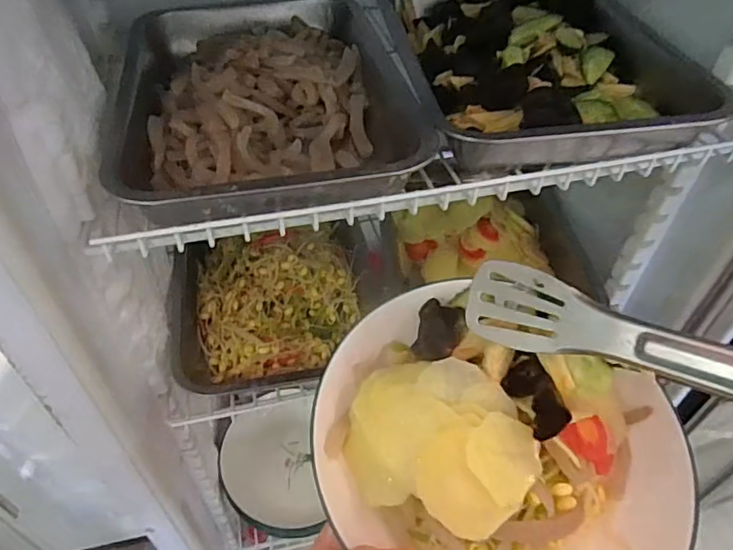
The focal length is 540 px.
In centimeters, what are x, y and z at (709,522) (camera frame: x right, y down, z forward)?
(81.3, 58.7, 140.7)

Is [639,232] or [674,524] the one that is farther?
[639,232]

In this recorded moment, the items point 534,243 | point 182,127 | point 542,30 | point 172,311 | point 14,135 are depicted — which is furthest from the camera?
point 534,243

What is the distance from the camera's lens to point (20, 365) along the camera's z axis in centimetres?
35.0

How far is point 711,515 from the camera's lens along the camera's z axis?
140.7 cm

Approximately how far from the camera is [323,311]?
584 mm

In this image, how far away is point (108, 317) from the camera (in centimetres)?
40.6

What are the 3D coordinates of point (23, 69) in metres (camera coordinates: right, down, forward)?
(-0.194, -0.116, 0.286)

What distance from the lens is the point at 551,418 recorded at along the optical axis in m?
0.285

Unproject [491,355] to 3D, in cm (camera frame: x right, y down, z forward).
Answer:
(6.8, 4.4, 31.3)

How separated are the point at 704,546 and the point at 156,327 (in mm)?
1472

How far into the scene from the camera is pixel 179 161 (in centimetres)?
37.8

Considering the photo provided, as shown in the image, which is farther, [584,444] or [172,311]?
[172,311]

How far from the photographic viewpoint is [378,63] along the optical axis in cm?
45.8

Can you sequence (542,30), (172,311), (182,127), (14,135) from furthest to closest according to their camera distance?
1. (172,311)
2. (542,30)
3. (182,127)
4. (14,135)

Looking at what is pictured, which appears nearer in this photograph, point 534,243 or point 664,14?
point 664,14

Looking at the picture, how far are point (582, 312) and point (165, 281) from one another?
413mm

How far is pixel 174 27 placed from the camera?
511 millimetres

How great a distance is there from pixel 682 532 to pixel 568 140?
250 mm

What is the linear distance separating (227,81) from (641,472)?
1.268 ft

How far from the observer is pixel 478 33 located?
0.485 metres

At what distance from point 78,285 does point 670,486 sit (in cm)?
38.2

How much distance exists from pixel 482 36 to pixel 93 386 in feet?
1.428
